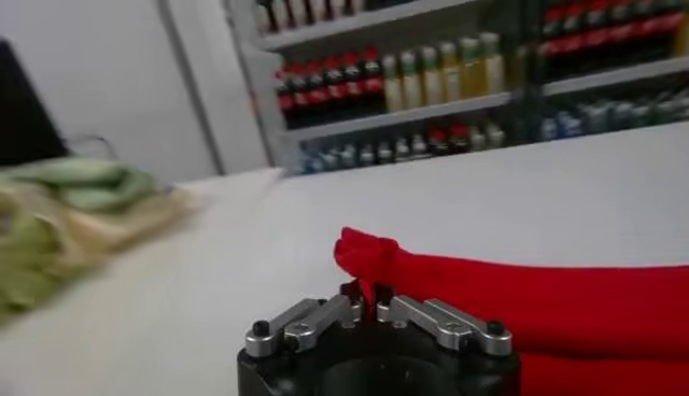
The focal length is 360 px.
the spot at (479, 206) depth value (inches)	17.0
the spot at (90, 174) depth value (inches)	20.6
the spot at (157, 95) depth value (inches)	82.8
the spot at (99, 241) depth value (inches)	20.2
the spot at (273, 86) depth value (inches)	54.9
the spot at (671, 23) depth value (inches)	45.0
